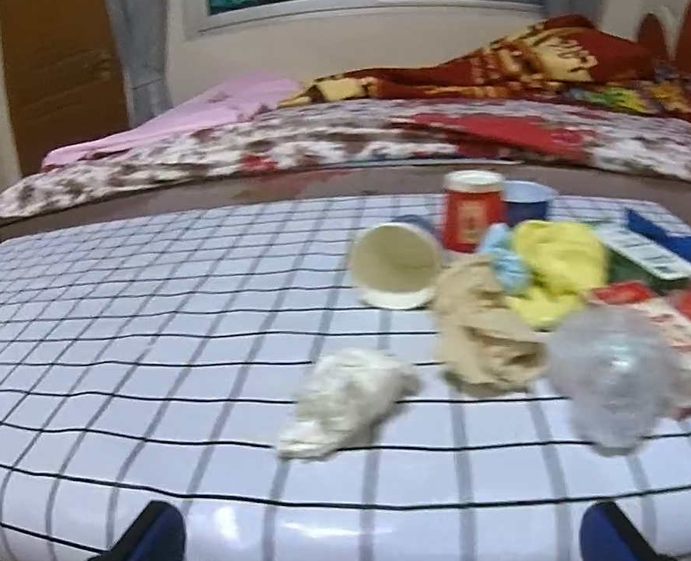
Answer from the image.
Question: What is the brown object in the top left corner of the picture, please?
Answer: It is a brown door.

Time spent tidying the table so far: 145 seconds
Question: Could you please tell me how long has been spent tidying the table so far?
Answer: 145 seconds

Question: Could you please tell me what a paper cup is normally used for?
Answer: A paper cup is normally used for holding drinks.

Question: How far from the camera would you say the tabletop at (82, 334) is? Round it.
Answer: Its depth is about 0.37 metres.

Question: Report the point-to-point distance between point (664, 118) and the tabletop at (82, 334). Round it.
Answer: ~1.53 metres

Question: Give me the depth of point (578, 22). Round it.
Answer: Close to 1.48 metres.

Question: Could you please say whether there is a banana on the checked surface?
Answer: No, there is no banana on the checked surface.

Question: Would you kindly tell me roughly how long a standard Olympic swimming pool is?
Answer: 50 metres

